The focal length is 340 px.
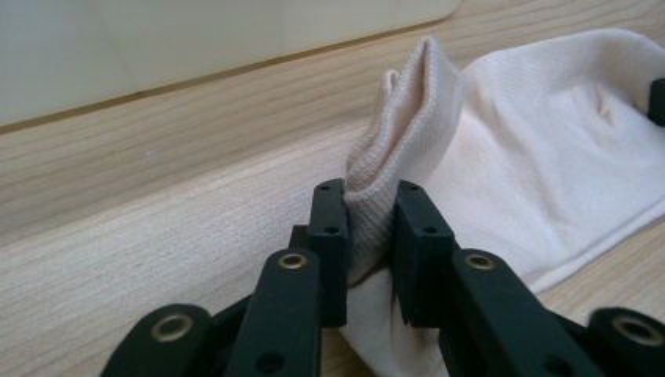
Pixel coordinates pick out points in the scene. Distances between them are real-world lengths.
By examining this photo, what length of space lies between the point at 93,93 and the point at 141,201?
4.4cm

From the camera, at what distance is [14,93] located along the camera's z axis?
106 mm

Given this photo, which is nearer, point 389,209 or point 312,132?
point 389,209

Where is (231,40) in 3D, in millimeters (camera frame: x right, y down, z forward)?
(-38, -55, 126)

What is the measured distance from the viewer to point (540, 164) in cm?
11.5

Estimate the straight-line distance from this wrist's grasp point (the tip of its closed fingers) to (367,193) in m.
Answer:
0.02

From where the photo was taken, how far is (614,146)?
13.2cm

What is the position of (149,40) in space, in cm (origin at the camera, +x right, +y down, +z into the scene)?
(-6.0, -4.9, 11.1)

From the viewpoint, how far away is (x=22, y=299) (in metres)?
0.09

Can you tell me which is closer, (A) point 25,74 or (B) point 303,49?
(A) point 25,74

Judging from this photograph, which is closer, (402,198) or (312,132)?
(402,198)

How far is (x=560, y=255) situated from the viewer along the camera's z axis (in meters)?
0.11

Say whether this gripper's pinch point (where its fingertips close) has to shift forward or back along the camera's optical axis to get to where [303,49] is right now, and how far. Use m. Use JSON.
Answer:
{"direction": "forward", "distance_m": 0.034}

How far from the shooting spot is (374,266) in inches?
3.65

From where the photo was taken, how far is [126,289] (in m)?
0.10

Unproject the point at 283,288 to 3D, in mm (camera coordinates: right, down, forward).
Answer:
(-9, 18, 62)

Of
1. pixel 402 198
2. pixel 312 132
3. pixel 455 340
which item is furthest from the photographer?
pixel 312 132

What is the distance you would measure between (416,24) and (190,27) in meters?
0.11

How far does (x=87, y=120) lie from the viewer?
0.12 meters

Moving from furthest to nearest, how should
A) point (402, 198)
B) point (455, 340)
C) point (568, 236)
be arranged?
1. point (568, 236)
2. point (402, 198)
3. point (455, 340)

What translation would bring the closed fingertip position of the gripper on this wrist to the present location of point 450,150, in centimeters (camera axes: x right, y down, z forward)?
(3.1, -2.1, 0.5)

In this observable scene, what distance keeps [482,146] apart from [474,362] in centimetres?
8.0

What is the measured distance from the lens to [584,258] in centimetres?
11.9

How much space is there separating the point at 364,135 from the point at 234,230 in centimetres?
5.6

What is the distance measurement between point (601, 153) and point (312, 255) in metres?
0.12

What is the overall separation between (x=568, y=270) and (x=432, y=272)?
7.4 centimetres

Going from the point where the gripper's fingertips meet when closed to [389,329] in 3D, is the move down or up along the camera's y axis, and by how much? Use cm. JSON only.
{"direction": "down", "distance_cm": 2.7}
